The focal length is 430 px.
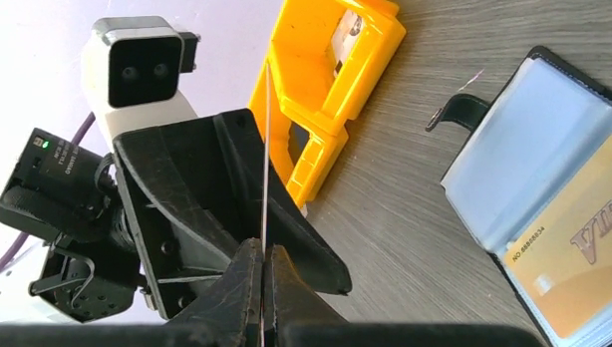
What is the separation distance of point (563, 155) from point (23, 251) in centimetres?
39.5

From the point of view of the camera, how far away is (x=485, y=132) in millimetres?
277

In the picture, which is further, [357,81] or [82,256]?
[357,81]

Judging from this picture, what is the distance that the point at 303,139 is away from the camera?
54.8 centimetres

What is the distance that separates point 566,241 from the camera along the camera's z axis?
214 millimetres

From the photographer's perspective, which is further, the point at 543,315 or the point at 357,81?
the point at 357,81

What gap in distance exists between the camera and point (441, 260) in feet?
1.001

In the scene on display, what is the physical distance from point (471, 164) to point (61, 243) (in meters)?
0.281

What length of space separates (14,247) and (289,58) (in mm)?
349

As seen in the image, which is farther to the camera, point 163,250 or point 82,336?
point 163,250

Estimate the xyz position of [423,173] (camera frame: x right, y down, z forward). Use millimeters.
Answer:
(90, 0, 343)

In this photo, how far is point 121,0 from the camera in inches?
26.13

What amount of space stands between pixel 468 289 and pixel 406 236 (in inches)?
3.09

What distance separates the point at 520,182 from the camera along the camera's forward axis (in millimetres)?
244

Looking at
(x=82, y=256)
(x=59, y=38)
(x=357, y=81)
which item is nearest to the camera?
(x=82, y=256)

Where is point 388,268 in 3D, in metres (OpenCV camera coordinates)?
(0.068, 0.080, 0.361)

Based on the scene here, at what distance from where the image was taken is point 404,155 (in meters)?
0.371

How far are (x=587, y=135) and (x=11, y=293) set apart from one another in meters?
0.397

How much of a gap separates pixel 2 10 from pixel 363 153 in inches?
22.89

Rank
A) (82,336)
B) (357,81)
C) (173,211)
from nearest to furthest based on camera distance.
1. (82,336)
2. (173,211)
3. (357,81)

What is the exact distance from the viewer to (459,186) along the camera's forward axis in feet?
0.930

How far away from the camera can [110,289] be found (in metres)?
0.307

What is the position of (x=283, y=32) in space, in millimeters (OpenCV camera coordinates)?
(-28, -169, 529)
